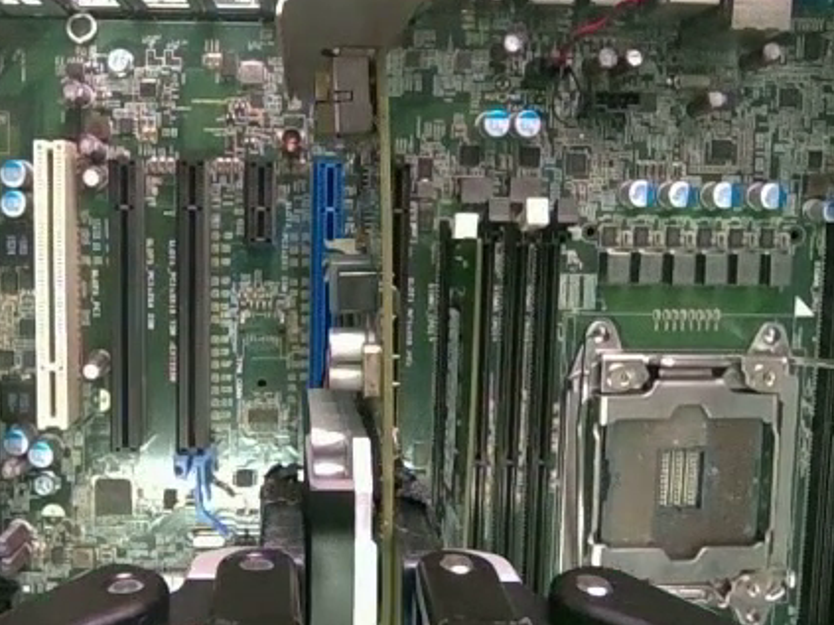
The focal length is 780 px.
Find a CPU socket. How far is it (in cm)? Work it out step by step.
Pixel: (681, 470)
Endpoints: (565, 468), (792, 471)
Size in the image = √((792 − 565)² + (471 − 468)²) = 227 px
True size ≈ 7.5 cm
Depth = focal length × true size / size in the image = 780 × 7.5 / 227 = 25.8 cm
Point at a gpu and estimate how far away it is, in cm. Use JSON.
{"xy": [347, 470], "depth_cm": 13.3}
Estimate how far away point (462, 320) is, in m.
0.241
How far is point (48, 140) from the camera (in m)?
0.226
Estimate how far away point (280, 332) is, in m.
0.245
